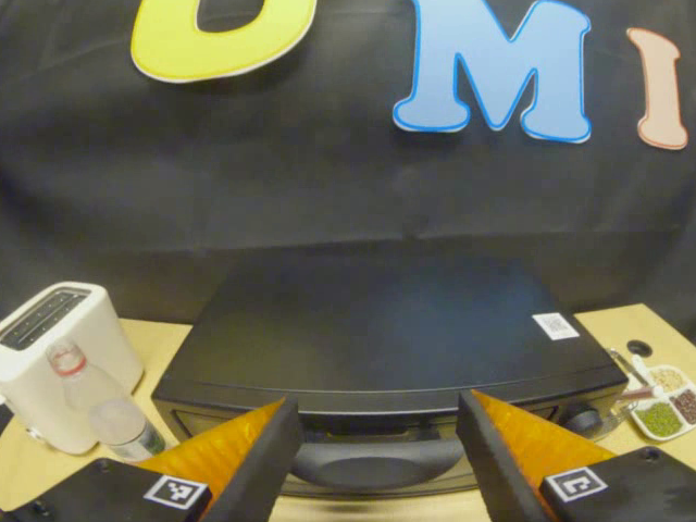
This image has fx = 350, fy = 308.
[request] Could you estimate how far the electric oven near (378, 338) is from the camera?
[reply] Roughly 25.5 centimetres.
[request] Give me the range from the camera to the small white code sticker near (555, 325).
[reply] Looks like 24.9 centimetres.
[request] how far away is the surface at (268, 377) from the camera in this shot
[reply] Approximately 21.4 centimetres.
